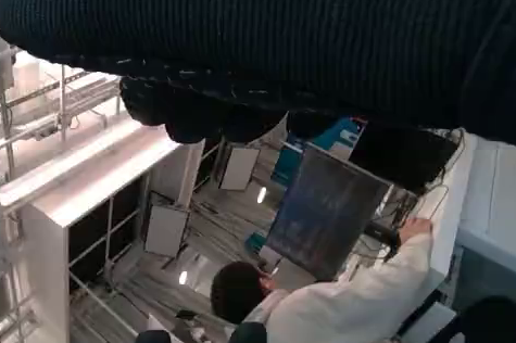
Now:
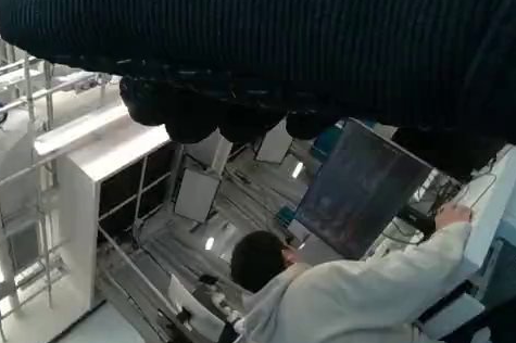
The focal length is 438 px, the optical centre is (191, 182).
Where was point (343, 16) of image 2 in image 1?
on the gripper
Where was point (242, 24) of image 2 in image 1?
on the gripper
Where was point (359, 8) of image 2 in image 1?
on the gripper
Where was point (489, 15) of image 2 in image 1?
on the gripper
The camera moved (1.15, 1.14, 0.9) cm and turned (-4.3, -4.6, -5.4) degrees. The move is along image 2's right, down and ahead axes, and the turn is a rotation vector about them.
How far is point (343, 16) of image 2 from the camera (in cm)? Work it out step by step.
Same point in image 1: it moves with the camera, so can't triangulate
Depth ~ 5.8 cm
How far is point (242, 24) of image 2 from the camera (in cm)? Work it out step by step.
Same point in image 1: it moves with the camera, so can't triangulate
Depth ~ 6.4 cm
